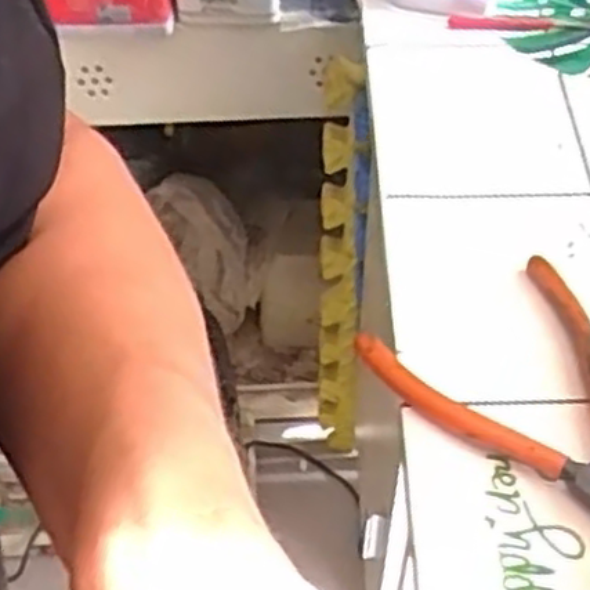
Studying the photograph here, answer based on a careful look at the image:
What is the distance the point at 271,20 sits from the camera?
775 mm

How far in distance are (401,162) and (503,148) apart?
50mm

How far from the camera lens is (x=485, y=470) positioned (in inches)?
14.08

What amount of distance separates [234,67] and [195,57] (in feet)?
0.11

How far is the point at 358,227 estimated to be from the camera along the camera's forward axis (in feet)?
2.87

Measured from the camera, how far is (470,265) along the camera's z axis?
434mm

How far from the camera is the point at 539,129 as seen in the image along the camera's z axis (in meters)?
0.48

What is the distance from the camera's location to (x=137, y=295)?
25.3 cm

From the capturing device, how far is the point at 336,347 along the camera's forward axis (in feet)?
3.37

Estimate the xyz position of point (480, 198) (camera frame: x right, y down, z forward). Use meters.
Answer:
(0.088, -0.045, 0.451)

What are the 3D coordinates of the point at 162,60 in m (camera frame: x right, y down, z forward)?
(-0.109, -0.192, 0.795)

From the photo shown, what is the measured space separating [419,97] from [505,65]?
56mm

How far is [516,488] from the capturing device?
350 millimetres

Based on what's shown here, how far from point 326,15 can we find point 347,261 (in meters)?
0.24

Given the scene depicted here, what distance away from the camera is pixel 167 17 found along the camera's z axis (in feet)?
2.52

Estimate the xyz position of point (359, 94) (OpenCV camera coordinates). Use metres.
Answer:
(0.052, -0.157, 0.761)

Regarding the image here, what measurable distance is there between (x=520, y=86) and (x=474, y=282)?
0.431 ft

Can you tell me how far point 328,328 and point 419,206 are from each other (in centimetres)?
57.0
